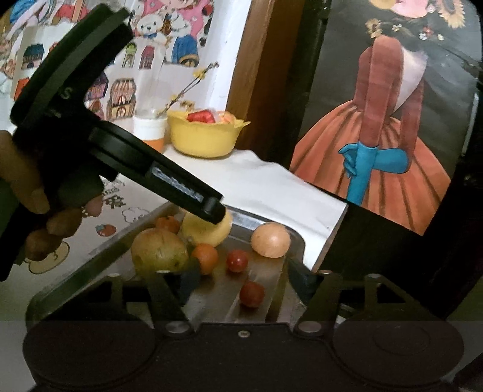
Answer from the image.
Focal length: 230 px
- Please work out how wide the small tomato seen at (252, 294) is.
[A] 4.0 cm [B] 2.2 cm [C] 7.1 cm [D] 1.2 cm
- [B] 2.2 cm
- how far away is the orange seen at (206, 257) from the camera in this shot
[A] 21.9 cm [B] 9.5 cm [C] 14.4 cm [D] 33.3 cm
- [A] 21.9 cm
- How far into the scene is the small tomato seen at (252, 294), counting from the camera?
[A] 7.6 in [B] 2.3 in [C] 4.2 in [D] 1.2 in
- [A] 7.6 in
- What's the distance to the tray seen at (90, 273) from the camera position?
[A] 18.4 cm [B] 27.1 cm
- [A] 18.4 cm
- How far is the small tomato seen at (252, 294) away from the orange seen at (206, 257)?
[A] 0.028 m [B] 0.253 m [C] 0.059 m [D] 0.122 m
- [C] 0.059 m
